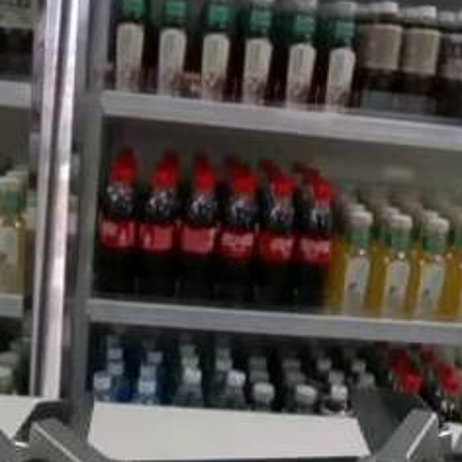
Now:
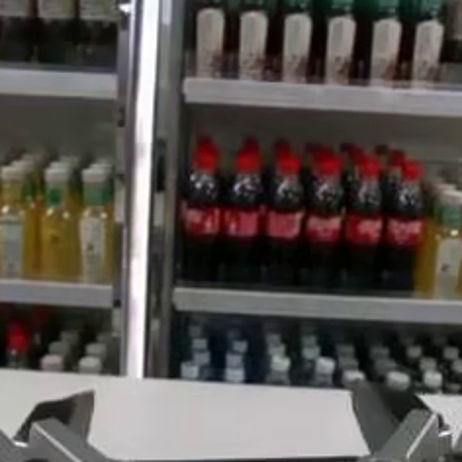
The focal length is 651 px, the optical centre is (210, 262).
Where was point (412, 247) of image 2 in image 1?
[321, 265]
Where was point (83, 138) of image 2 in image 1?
out of view
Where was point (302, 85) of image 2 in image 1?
[219, 103]
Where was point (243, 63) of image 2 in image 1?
[162, 79]
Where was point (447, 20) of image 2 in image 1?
[359, 48]
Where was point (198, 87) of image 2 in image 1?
[117, 100]
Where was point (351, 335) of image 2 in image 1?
[264, 348]
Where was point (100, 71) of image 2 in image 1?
[17, 79]
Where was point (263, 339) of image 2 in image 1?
[178, 351]
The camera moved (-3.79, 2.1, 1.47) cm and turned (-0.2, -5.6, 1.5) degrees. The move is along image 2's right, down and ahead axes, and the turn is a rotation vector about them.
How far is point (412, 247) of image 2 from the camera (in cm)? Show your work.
Same point in image 1: (321, 265)
Lens distortion: small
Corrected for the turn = (321, 265) rotated by (0.2, 5.6, -1.5) degrees = (388, 259)
Parallax in x = 388 - 412 = -24 px
Pixels from centre = 388 - 210 = 178 px
Depth = (focal length · move right - pixels from centre · move ahead) / parallax = (651 · (-3.79) - 178 · 1.47) / (-24) = (-2467.29 - 261.66) / (-24) = -2728.95 / (-24) = 113.7 cm
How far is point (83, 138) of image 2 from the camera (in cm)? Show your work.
Same point in image 1: out of view, so can't triangulate
Estimated depth ≈ 142.5 cm
